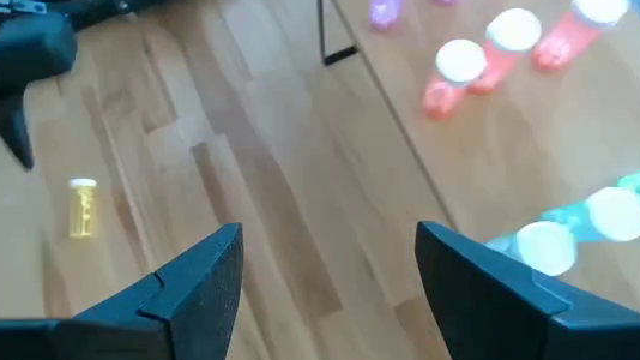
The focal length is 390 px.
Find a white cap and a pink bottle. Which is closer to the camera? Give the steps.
White cap: at (620, 213), depth ≈ 19.3 cm
Pink bottle: at (601, 1), depth ≈ 22.6 cm
Depths: 19.3 < 22.6
Closer: white cap
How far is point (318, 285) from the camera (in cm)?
40.0
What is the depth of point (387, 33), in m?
0.301
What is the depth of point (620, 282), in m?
0.243
